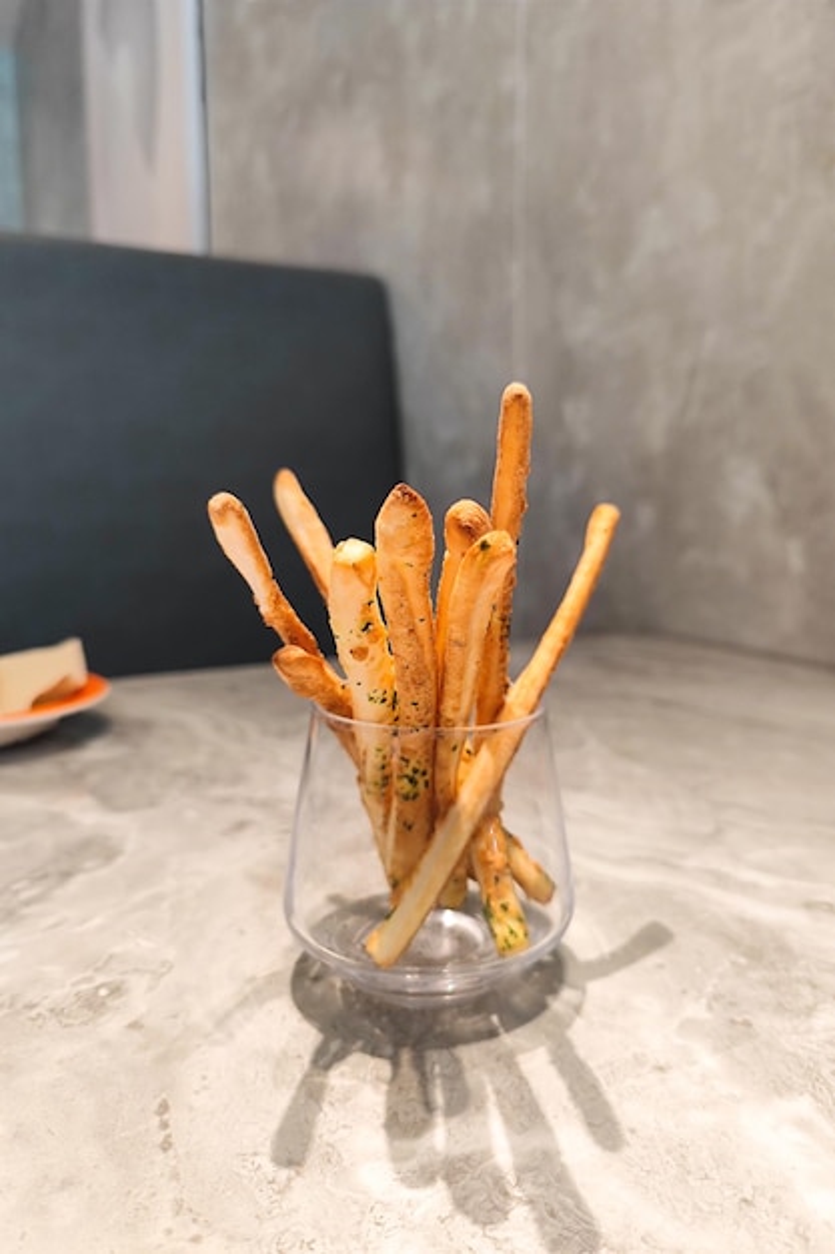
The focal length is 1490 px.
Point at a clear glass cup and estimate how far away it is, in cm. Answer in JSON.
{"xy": [363, 850], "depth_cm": 50.1}
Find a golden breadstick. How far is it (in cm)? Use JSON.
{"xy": [495, 750], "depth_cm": 46.9}
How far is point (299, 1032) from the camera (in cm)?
48.9
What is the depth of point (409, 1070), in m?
0.465
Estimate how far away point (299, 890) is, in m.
0.497
